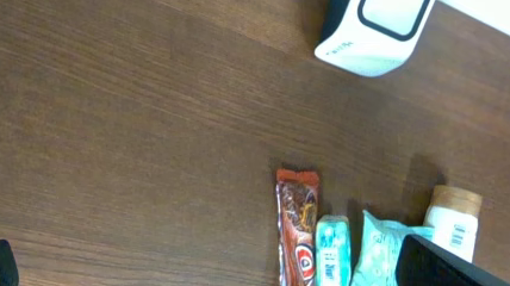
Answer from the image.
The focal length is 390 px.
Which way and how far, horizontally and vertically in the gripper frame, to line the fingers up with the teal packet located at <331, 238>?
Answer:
right 122 millimetres / down 202 millimetres
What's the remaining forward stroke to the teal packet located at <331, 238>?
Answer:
225 millimetres
